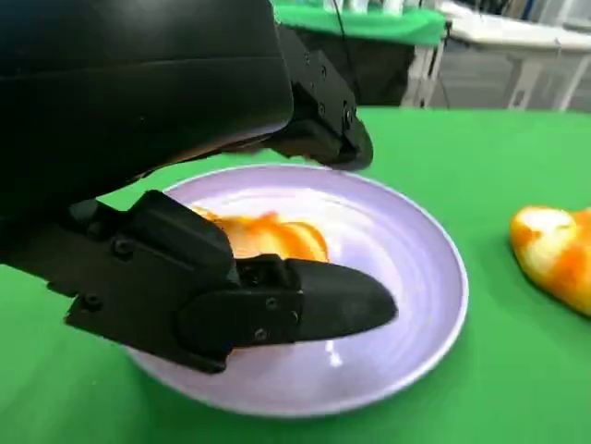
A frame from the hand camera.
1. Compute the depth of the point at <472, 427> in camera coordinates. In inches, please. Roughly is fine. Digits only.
6
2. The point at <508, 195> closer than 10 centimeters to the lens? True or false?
False.
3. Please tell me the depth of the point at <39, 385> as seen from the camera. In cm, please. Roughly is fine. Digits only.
16
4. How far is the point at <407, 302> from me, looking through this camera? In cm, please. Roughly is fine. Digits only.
20
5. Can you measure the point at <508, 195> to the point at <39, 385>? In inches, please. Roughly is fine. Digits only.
14
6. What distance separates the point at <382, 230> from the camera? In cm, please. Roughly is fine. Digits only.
25
